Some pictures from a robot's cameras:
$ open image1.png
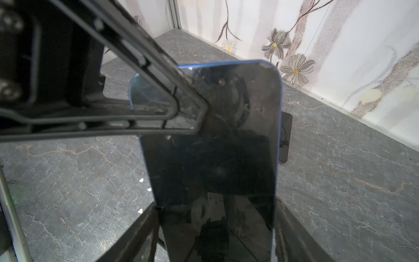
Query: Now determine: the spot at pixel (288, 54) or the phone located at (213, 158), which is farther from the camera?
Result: spot at pixel (288, 54)
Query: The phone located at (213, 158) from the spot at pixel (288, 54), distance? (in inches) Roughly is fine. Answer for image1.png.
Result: 21
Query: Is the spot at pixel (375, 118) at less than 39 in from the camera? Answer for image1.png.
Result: yes
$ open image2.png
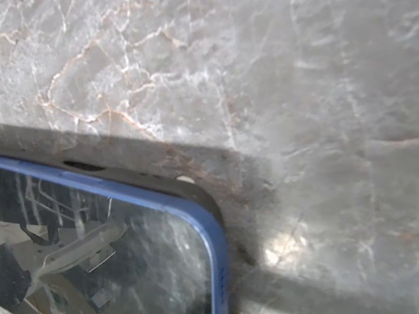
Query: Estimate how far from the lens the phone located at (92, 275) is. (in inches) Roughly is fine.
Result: 5
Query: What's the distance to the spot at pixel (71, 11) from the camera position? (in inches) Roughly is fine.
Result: 5
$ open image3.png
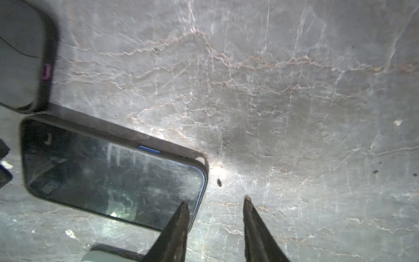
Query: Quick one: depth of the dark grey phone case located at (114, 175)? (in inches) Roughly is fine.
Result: 5
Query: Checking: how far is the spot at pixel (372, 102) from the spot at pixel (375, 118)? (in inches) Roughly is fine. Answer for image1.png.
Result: 2
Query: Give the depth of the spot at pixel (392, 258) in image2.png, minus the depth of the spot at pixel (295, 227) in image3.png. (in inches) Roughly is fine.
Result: -2
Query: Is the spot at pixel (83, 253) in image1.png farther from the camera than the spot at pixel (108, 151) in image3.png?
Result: yes
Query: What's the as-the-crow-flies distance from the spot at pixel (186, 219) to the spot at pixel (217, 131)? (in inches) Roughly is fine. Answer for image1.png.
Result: 2
